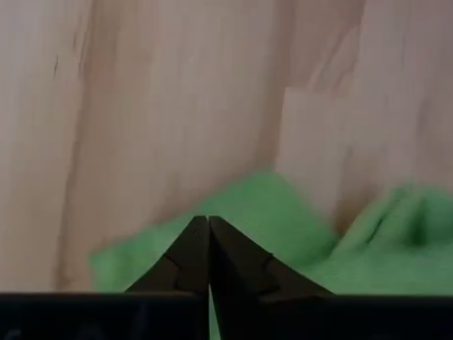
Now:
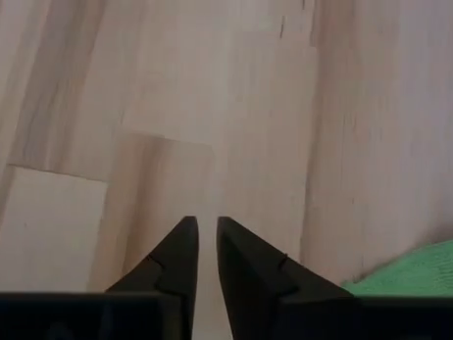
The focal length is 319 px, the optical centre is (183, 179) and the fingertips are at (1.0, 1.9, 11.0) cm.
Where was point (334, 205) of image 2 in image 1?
[87, 203]
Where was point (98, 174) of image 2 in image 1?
out of view
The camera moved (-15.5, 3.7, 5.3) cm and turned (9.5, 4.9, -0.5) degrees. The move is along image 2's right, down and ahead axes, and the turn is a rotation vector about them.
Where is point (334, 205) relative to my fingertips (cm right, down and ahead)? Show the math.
Match in image 1: (87, 203)
Lens distortion: small
Corrected for the turn = (87, 203) rotated by (-9.5, -4.9, 0.5) degrees = (53, 258)
Disparity in x = 53 - 334 = -281 px
Pixels from centre = 53 - 183 = -130 px
Depth = (focal length * move right - pixels from centre * move ahead) / disparity = (319 * (-15.5) - (-130) * 5.3) / (-281) = (-4944.5 - (-689)) / (-281) = -4255.5 / (-281) = 15.1 cm
Right of the camera = (x - centre x) * depth / focal length = (334 - 183) * 15.1 / 319 = 7.1 cm
Down from the camera = (y - centre y) * depth / focal length = (205 - 179) * 15.1 / 319 = 1.2 cm
From the fingertips = (right, down, depth) - fingertips = (7.1, 1.2, 15.1) - (1.0, 1.9, 11.0) = (6.1, -0.7, 4.1) cm
Between the fingers? no
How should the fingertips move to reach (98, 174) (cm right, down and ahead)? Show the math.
Match in image 1: out of view, so can't triangulate
Depth ~ 14.1 cm
Right of the camera = (x - centre x) * depth / focal length = (98 - 183) * 14.1 / 319 = -3.8 cm
Down from the camera = (y - centre y) * depth / focal length = (174 - 179) * 14.1 / 319 = -0.2 cm
From the fingertips = (right, down, depth) - fingertips = (-3.8, -0.2, 14.1) - (1.0, 1.9, 11.0) = (-4.8, -2.1, 3.1) cm
Between the fingers? no
